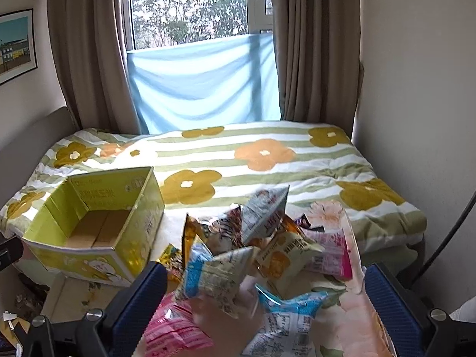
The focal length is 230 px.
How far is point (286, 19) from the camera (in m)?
1.087
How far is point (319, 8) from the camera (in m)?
1.021
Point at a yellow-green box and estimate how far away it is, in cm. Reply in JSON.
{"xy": [94, 230], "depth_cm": 49.2}
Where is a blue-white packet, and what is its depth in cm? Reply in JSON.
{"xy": [282, 340], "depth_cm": 27.1}
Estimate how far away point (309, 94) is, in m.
1.423
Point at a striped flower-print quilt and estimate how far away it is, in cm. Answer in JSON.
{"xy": [215, 167], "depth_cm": 106.3}
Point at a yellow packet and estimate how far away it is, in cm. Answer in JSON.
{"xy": [288, 251], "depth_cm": 37.4}
